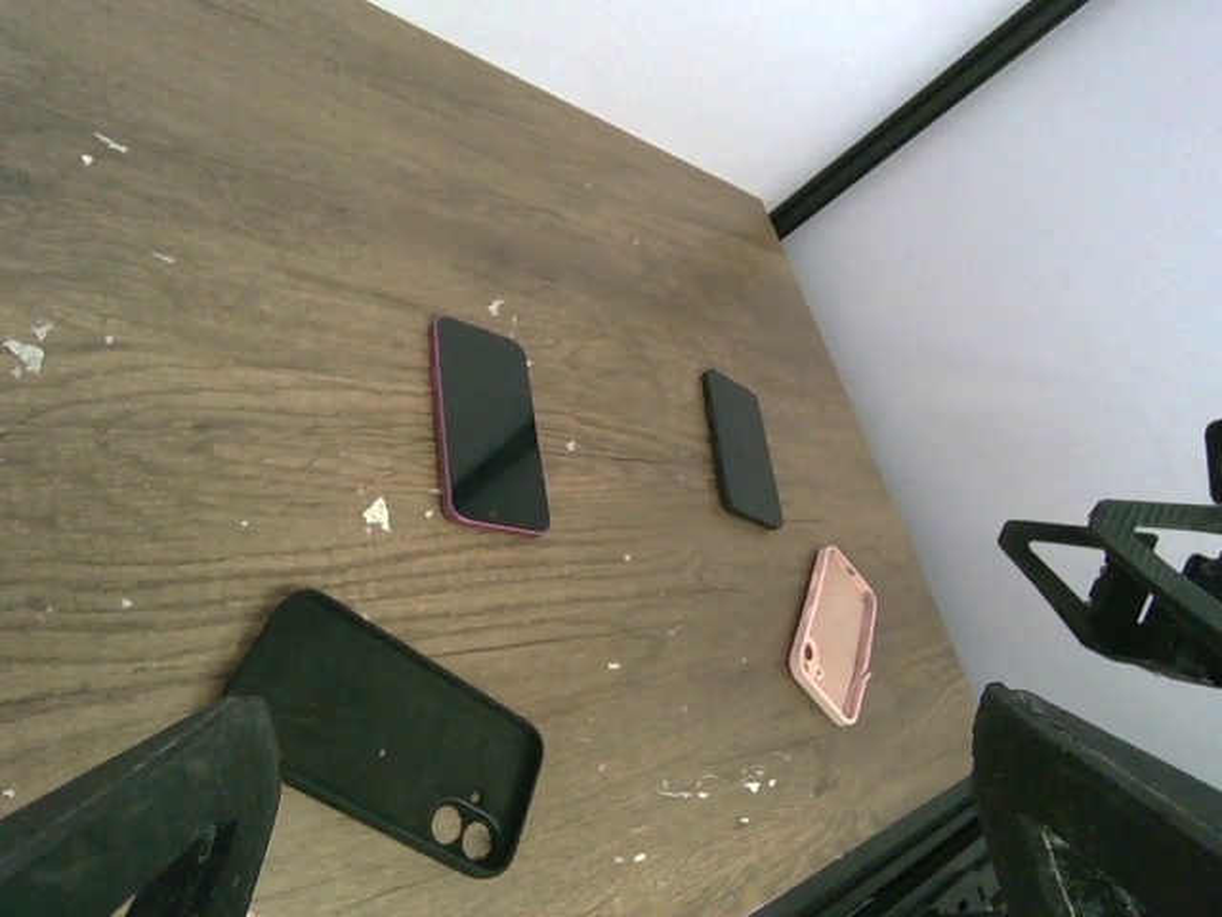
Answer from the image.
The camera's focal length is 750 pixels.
Input: Which direction, right or left, would a robot push the black phone case at <384, 736> to get it to the pink case at <829, 658>?
Output: right
Input: hey, quick one: if someone slid the pink case at <829, 658> over to the black phone case at <384, 736>, would it be getting closer to the camera or farther from it?
Output: closer
Input: Is a gripper opening of 3.3 centimetres too small to fit around the black phone case at <384, 736>? Reply YES or NO.
Output: YES.
